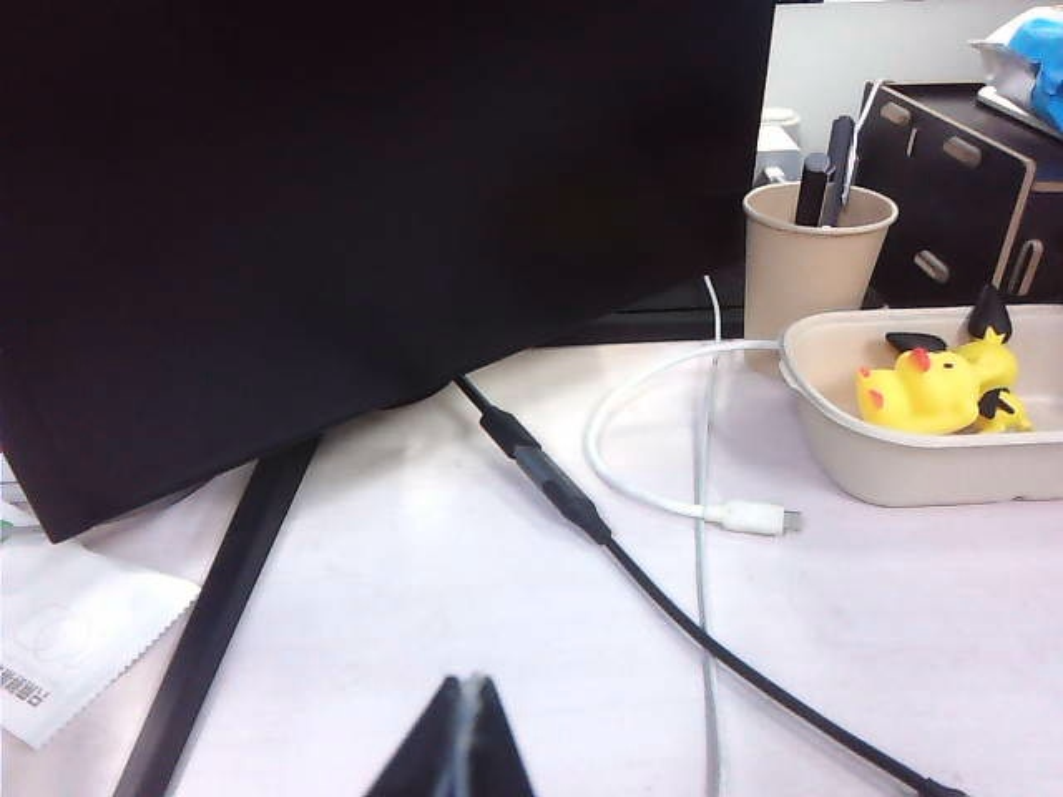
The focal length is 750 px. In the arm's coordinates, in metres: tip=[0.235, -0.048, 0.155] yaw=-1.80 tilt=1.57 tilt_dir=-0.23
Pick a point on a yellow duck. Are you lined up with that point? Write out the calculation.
Yellow duck: pixel (927, 394)
Where the gripper would land, going straight down: below the image
Error right in the image ≈ 0.174 m
Error up in the image ≈ 0.232 m
Image right, in the arm's axes = (cos(yaw), sin(yaw)) = (cos(-1.80), sin(-1.80)) = (-0.227, -0.974)
Image up, in the arm's axes = (-sin(yaw), cos(yaw)) = (0.974, -0.227)
Move = error right × image right + error up × image up = 0.174 × (-0.227, -0.974) + 0.232 × (0.974, -0.227) = (0.186, -0.222) m
New position = tip + move = (0.235, -0.048) + (0.186, -0.222) = (0.421, -0.270) m
Length of the move = √(0.186² + (-0.222)²) = 0.290 m
Lined up (within 0.02 m)? 0.290 ≥ 0.02, so no
